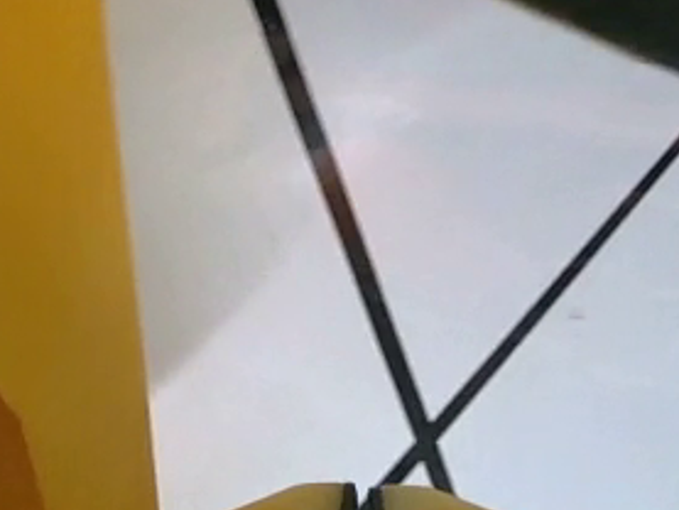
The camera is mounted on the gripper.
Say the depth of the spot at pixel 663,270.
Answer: 19.5 cm
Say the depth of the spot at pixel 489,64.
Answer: 14.2 cm
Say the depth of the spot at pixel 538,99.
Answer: 15.2 cm
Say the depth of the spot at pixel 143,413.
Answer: 10.8 cm
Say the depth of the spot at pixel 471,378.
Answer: 15.3 cm
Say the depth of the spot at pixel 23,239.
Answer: 9.3 cm
